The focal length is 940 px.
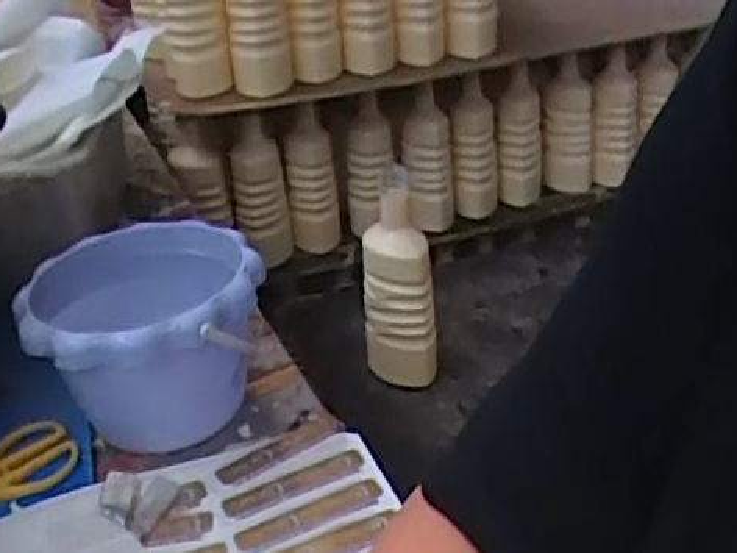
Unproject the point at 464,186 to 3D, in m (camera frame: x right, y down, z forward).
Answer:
(0.159, -0.148, 1.542)

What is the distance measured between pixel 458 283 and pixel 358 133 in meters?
0.29

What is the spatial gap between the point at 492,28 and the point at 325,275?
46.1 cm

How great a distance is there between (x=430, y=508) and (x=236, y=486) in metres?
0.27

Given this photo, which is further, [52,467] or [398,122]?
[398,122]

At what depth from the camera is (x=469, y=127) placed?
4.878 feet

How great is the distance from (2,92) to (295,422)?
63.4cm

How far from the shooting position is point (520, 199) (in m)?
1.55

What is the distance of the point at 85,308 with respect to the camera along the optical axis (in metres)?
0.70

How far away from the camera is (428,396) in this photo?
1.10 meters

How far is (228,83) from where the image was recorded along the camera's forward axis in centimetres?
138.6

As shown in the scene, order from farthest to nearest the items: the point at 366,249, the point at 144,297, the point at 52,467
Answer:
the point at 366,249, the point at 144,297, the point at 52,467

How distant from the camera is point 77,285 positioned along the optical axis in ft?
2.27

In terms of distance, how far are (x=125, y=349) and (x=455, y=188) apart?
104.1 cm

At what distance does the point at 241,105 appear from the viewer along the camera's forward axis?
1370mm

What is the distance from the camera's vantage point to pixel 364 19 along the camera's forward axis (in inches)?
55.95

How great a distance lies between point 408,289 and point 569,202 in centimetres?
59.6

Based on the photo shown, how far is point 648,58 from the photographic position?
4.738 feet

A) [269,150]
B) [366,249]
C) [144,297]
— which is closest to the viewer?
[144,297]

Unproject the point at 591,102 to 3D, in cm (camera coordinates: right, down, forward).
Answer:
(36.4, -28.5, 152.3)

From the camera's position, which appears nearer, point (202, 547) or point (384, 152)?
point (202, 547)

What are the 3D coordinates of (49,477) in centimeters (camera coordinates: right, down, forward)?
(-20.8, 13.1, 61.9)

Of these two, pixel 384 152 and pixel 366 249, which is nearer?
pixel 366 249
